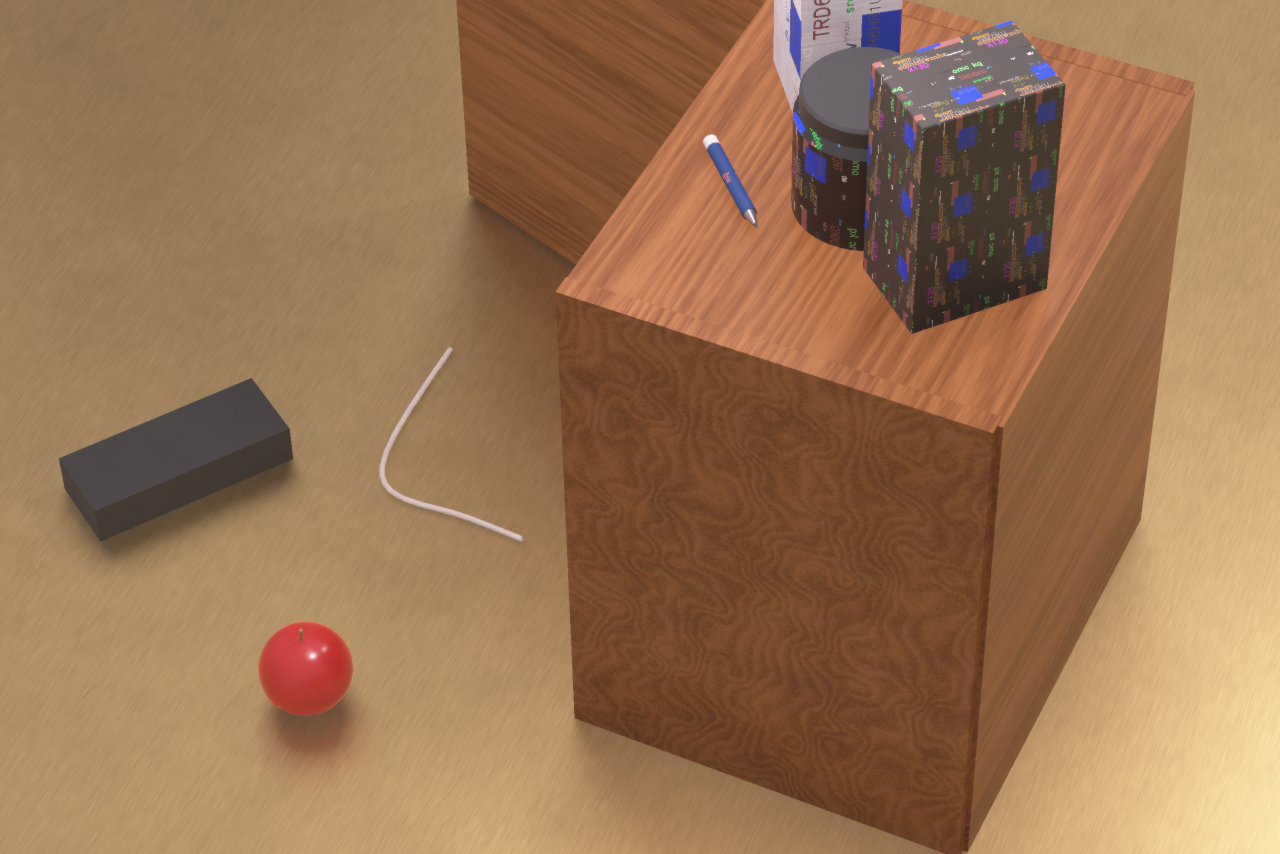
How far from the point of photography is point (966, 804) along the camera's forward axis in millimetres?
2305

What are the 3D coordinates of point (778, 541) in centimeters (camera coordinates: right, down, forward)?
(8.7, 7.2, 220.0)

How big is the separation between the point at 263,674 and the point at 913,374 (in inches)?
22.21

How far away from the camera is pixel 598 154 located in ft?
8.64

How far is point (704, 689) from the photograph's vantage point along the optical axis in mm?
2337

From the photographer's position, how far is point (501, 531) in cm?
254.5

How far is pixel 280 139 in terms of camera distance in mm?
2856

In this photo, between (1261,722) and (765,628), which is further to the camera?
(1261,722)

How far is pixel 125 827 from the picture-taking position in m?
2.37

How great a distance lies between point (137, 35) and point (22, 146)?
0.16m

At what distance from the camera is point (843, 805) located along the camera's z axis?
235.4cm

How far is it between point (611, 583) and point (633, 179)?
42.4 cm

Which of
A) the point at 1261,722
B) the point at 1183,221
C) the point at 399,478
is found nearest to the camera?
the point at 1261,722

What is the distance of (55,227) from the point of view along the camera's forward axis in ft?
9.14

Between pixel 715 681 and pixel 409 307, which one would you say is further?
pixel 409 307

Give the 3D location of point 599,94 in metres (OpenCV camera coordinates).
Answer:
(-0.030, -0.245, 2.589)

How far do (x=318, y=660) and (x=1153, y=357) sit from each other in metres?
0.61
